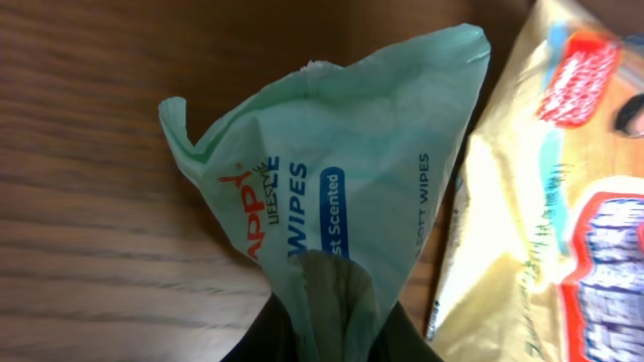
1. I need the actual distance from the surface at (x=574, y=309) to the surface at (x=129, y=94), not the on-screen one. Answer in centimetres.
The surface at (x=574, y=309) and the surface at (x=129, y=94) are 20.0 centimetres apart.
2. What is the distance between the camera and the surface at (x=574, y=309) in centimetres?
Looking through the camera, the surface at (x=574, y=309) is about 14.0 centimetres away.
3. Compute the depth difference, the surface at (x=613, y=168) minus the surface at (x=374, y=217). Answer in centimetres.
With the surface at (x=374, y=217) set to zero depth, the surface at (x=613, y=168) sits at 3.6 centimetres.
